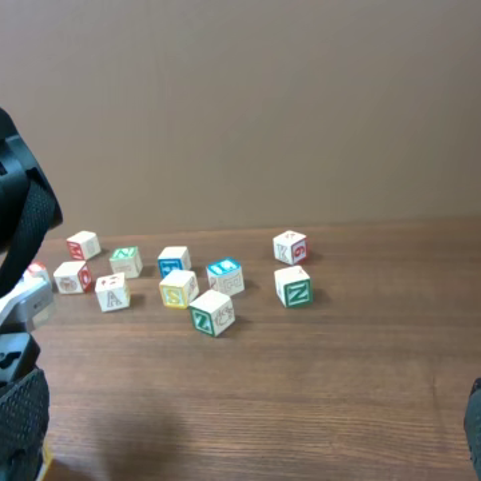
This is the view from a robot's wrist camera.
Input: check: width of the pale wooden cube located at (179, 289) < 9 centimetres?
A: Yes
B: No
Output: A
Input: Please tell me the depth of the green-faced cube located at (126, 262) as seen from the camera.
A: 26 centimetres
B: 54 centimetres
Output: B
